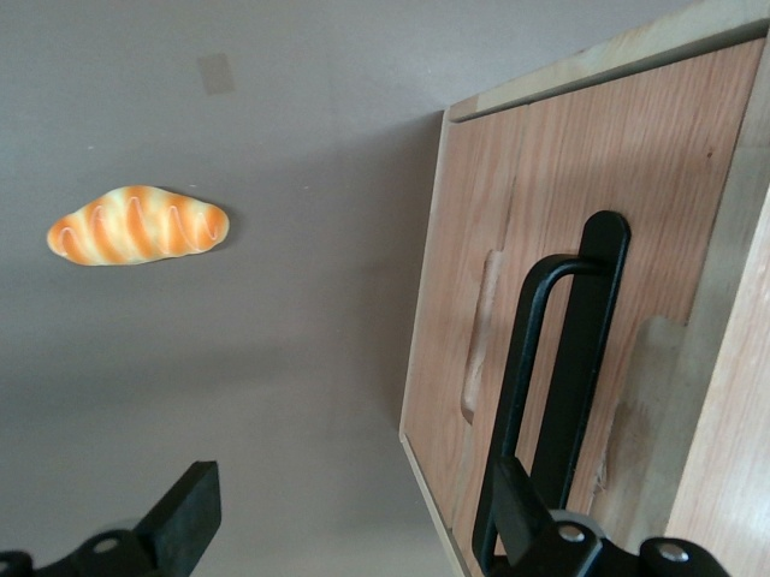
<question>For someone being photographed and looking back at this camera, is the handle at pixel [560, 397] on their right or left?
(A) right
(B) left</question>
<answer>B</answer>
<question>Turning the picture 90 degrees anticlockwise into portrait, which half would hold the handle at pixel [560, 397], the bottom or top?
(A) bottom
(B) top</question>
<answer>B</answer>
